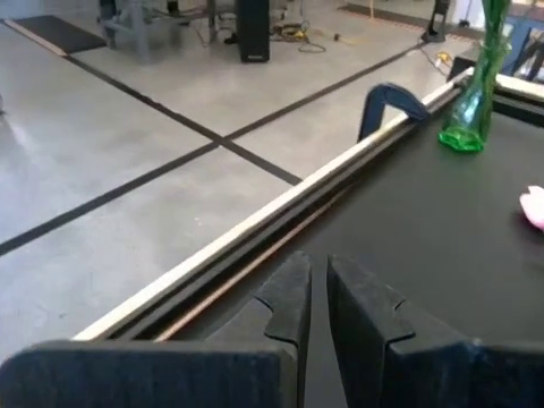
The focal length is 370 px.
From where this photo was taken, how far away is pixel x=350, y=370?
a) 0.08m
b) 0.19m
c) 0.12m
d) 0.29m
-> a
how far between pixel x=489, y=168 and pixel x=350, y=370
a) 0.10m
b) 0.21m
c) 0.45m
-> c
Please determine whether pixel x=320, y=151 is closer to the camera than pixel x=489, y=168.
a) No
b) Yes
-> a
